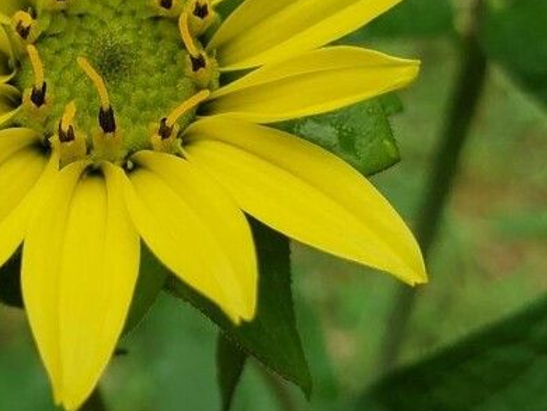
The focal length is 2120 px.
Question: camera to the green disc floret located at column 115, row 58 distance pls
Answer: Measured from the camera, the green disc floret located at column 115, row 58 is 0.166 m away.

